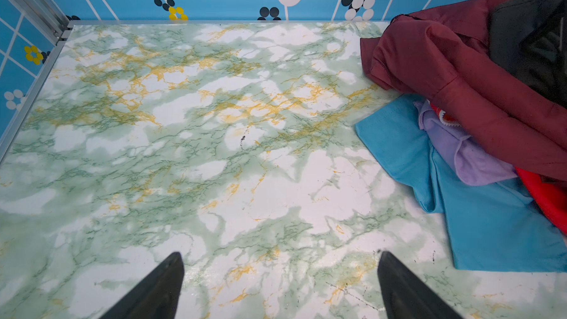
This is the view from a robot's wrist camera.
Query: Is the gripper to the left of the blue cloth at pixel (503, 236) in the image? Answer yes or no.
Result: Yes.
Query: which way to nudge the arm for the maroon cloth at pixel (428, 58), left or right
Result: Right.
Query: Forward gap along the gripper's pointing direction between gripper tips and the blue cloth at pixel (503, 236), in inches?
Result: About 4.9 inches.
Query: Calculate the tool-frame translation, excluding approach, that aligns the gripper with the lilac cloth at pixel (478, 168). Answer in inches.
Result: Right by 10.5 inches, down by 2.6 inches.
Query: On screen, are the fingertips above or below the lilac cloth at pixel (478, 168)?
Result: Below.
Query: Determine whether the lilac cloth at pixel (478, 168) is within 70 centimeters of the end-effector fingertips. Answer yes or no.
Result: Yes.
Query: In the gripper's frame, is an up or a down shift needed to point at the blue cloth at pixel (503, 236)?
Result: Down.
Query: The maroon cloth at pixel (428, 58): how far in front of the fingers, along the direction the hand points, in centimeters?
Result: About 22.5 centimeters.
